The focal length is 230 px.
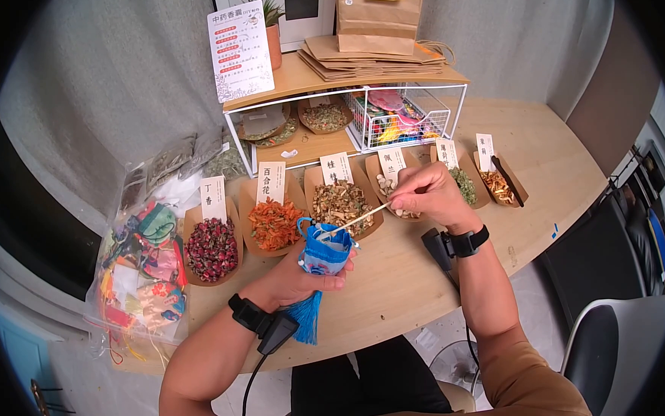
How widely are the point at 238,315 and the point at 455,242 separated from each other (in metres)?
0.32

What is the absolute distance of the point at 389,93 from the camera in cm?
53.4

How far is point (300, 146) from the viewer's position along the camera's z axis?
0.50m

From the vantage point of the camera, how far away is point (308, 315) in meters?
0.33

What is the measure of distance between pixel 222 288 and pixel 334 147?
1.197 feet

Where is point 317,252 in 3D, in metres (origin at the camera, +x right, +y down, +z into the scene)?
(-0.019, 0.054, 0.280)

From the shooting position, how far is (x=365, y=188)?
44.3 cm

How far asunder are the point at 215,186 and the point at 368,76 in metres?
0.35

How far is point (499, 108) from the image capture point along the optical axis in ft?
2.27

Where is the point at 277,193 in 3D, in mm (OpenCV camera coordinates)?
(-107, -29, 443)

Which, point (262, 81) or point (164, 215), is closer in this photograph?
point (262, 81)

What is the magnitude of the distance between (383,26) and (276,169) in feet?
1.16

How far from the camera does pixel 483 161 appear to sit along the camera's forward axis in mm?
487

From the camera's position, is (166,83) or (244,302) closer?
(244,302)

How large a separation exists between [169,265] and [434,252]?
46.8 centimetres

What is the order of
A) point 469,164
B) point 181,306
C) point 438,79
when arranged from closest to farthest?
point 181,306
point 438,79
point 469,164

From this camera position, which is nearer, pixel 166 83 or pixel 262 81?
pixel 262 81

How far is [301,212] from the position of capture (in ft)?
1.35

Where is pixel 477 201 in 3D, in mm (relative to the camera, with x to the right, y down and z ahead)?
(310, -14, 429)

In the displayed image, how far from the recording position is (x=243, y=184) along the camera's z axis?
0.43 meters

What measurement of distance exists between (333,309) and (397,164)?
1.032 feet

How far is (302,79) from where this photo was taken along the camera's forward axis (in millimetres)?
371

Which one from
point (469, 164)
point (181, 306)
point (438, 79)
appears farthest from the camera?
point (469, 164)
